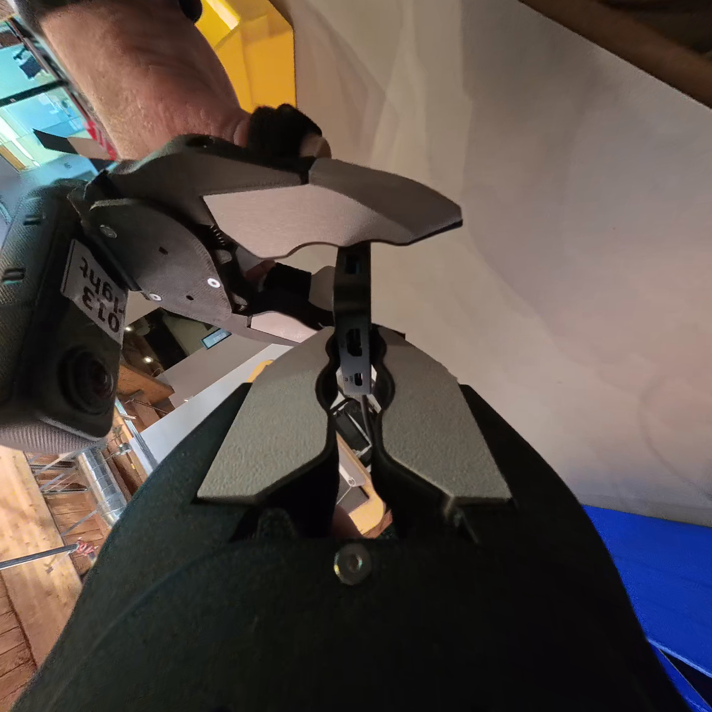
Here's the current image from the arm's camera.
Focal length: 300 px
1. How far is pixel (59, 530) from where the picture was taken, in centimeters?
272.0 centimeters
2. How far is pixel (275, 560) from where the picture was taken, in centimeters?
4.9 centimeters
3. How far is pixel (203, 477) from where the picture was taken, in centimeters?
6.6 centimeters
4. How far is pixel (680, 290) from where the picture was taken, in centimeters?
14.9 centimeters
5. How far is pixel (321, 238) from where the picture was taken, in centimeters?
11.4 centimeters
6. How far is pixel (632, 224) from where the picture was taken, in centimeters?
14.9 centimeters
